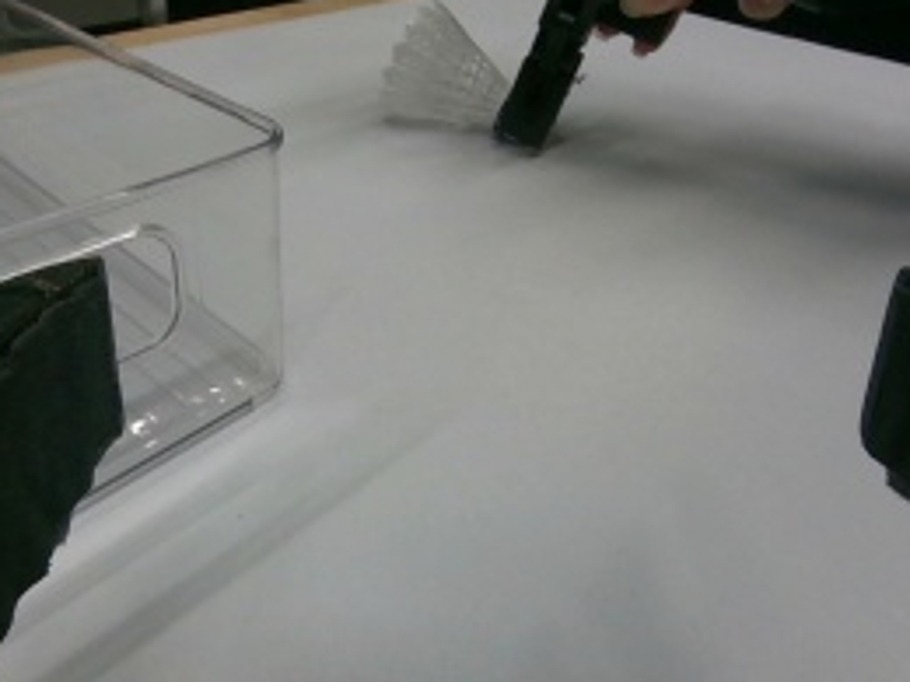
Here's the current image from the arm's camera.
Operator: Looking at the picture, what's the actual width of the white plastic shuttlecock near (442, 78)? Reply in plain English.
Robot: Close to 5.2 centimeters.
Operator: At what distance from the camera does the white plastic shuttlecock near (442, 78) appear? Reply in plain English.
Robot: 37.5 centimeters or so.
